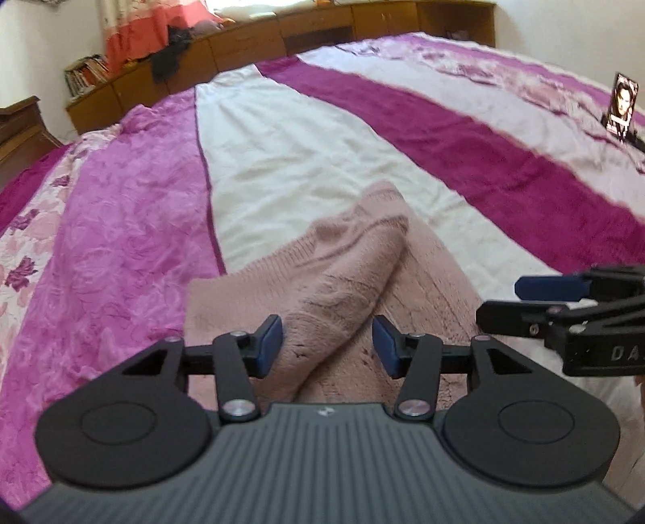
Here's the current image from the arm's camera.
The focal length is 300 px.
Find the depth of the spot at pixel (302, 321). It's 0.153 meters away.
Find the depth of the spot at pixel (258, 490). It's 0.038 meters away.
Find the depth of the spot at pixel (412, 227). It's 0.216 meters away.
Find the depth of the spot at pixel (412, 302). It's 0.177 meters away.
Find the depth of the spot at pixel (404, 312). It's 0.172 meters away.
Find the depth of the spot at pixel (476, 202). It's 0.330 meters away.
